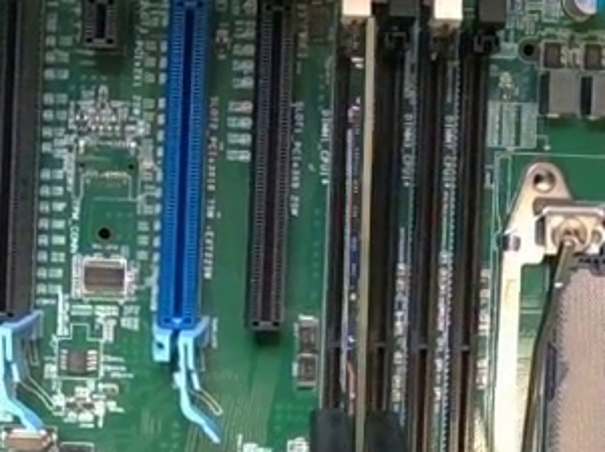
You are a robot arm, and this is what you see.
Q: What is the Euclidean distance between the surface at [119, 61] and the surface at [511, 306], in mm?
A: Looks like 114 millimetres.
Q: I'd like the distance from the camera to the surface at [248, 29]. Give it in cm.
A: I'd say 19.0 centimetres.
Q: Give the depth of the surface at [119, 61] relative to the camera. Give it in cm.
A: The camera is 19.0 centimetres from the surface at [119, 61].
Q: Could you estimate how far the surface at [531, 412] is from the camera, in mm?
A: About 177 millimetres.
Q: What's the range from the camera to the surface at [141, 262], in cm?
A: 19.5 centimetres from the camera.
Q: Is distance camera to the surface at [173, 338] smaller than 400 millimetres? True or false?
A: true
